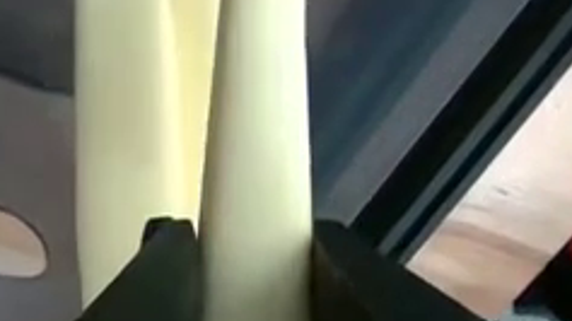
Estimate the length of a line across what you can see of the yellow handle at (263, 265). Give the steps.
Real span ≈ 1.3 cm
Endpoints: (203, 265), (307, 265)
Span in the image = 307 - 203 = 104 px
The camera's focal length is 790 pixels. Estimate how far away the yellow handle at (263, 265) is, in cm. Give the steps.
Distance from the camera = focal length · real span / span in the image = 790 · 1.3 / 104 = 9.9 cm
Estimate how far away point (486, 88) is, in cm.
25.4
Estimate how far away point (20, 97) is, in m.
0.208
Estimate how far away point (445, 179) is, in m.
0.266
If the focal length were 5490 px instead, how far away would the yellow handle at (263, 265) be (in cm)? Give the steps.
Distance from the camera = focal length · real span / span in the image = 5490 · 1.3 / 104 = 68.6 cm
